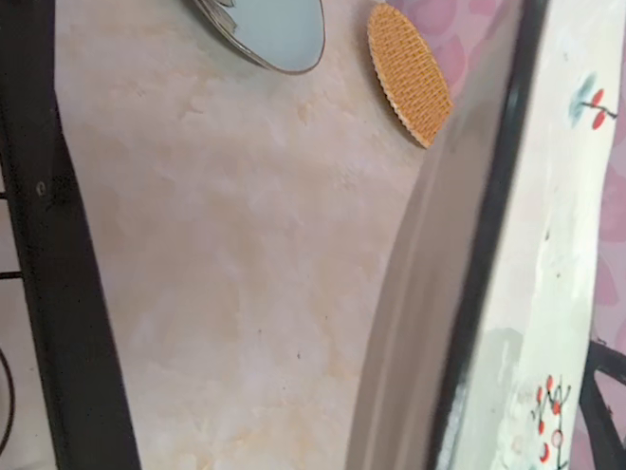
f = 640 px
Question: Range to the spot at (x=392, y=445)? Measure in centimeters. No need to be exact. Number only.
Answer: 8

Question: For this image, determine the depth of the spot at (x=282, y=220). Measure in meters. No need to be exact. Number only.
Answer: 0.50

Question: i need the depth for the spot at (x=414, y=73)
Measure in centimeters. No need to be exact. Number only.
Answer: 77

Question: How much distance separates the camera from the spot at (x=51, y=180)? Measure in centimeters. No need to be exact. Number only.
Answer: 28

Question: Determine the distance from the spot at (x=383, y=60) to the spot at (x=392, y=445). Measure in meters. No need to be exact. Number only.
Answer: 0.68

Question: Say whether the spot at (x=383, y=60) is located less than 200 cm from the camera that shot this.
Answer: yes

